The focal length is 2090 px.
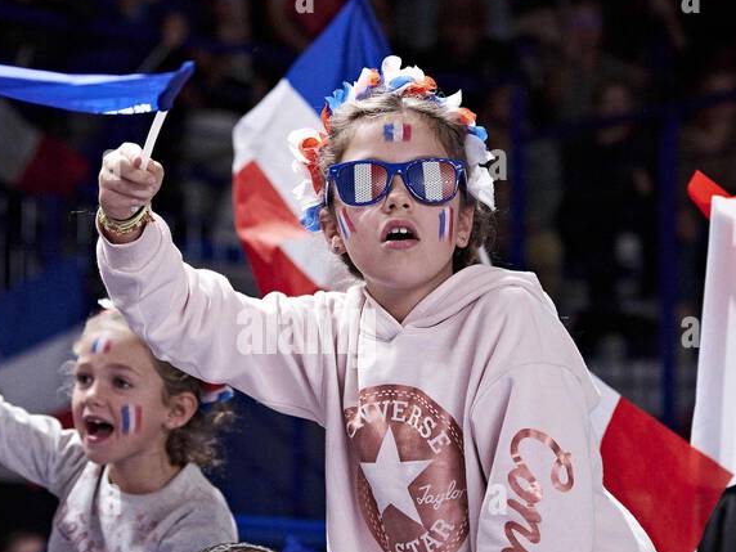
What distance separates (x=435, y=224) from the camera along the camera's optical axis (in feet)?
10.5

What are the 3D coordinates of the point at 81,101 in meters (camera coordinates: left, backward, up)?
(0.48, -3.52, 0.29)

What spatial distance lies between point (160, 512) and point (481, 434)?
1228 millimetres

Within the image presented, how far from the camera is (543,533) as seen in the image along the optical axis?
2928 mm

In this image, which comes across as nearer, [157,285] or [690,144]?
[157,285]

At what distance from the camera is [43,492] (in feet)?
21.1

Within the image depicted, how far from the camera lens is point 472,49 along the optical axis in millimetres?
8401

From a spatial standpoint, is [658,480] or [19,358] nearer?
[658,480]

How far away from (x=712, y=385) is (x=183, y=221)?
411cm

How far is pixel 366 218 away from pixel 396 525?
0.48 metres

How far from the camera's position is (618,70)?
886 centimetres

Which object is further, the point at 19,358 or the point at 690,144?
the point at 690,144

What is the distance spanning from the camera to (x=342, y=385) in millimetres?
3238

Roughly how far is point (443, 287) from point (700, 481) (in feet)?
2.65

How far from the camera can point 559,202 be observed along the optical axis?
8.21 m

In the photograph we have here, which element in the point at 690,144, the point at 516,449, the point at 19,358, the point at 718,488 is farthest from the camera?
the point at 690,144

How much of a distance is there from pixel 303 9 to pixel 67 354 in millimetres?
2056

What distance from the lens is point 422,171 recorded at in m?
3.21

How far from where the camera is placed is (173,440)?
421cm

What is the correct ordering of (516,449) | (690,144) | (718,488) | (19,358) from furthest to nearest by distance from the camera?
1. (690,144)
2. (19,358)
3. (718,488)
4. (516,449)

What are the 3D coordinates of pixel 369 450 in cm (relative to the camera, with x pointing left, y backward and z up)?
(0, -311, -26)

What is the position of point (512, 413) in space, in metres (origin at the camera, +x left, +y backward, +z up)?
(-0.21, -3.00, -0.20)

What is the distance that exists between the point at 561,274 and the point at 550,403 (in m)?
5.11
